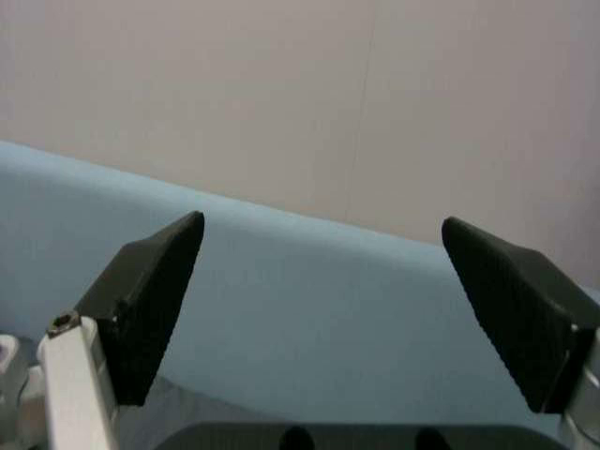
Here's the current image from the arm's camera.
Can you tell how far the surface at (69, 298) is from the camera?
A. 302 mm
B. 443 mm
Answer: B.
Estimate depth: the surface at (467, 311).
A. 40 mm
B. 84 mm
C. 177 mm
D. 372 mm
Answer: D.
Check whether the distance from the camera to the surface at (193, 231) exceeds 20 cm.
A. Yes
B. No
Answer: B.
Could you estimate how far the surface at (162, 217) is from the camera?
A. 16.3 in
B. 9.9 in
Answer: A.
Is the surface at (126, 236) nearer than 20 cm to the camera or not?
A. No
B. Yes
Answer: A.
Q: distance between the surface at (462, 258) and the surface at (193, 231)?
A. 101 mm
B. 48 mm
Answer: A.
